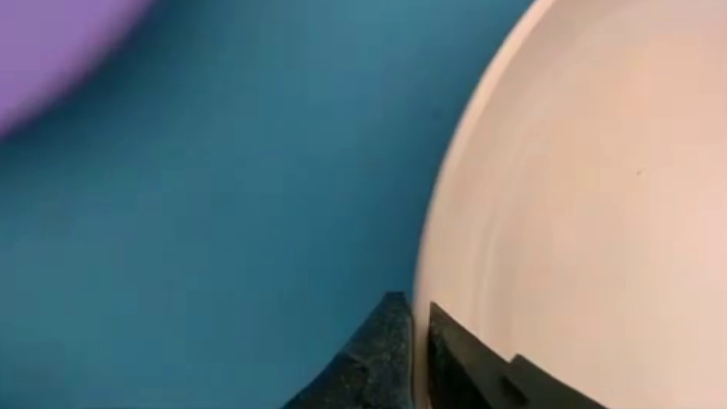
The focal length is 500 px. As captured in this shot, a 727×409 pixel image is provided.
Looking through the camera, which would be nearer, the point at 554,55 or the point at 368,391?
the point at 368,391

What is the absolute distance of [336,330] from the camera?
0.139 m

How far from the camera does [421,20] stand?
137 millimetres

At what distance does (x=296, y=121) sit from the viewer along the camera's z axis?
0.135m

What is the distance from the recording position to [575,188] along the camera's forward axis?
13.3cm

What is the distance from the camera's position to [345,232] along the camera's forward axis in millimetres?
138

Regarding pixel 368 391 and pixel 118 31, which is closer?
pixel 368 391

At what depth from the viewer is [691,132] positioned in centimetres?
14.2

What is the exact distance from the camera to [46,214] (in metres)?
0.130

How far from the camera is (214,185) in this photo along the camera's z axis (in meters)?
0.134

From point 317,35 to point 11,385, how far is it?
4.99 inches

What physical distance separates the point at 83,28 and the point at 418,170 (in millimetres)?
91

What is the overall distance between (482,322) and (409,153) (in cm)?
5.0

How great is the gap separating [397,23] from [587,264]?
8.4 centimetres

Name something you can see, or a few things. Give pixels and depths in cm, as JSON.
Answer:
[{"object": "pink plate", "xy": [646, 209], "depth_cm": 14.0}]

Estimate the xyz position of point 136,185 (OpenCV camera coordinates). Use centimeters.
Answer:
(-6.1, -0.5, 13.2)

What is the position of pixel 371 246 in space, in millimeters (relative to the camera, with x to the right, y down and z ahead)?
(2, 12, 139)
